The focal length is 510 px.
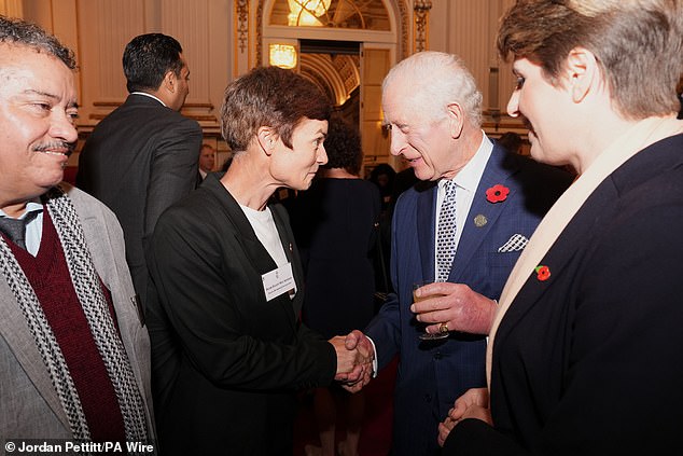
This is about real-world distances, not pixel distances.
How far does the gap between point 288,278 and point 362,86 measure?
25.2 ft

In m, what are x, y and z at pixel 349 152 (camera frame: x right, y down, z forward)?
(0.05, -0.51, 3.46)

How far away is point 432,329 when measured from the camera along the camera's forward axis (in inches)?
63.3

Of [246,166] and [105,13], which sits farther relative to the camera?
[105,13]

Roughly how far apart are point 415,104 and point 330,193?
157 cm

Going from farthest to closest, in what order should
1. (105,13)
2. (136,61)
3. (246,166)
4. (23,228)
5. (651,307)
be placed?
(105,13)
(136,61)
(246,166)
(23,228)
(651,307)

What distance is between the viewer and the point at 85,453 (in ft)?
4.58

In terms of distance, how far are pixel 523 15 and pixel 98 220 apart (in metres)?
1.40

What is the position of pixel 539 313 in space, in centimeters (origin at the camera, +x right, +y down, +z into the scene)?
(37, 16, 97)

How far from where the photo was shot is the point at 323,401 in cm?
335

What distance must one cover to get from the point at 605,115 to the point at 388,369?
4.07m

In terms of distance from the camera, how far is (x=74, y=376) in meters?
1.43

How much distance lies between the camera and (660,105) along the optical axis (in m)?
0.93

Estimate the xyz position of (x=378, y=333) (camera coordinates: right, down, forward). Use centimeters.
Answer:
(15, 43, 212)

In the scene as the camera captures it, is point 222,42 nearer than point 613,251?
No

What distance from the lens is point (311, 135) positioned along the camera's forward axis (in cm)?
193

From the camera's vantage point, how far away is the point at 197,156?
2861 mm

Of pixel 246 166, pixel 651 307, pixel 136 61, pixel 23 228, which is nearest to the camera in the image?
pixel 651 307

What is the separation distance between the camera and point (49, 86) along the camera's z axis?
4.56ft

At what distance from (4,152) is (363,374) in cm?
140

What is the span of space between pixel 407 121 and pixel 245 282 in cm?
83

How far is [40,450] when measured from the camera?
4.23 ft

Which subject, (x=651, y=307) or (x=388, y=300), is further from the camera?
(x=388, y=300)
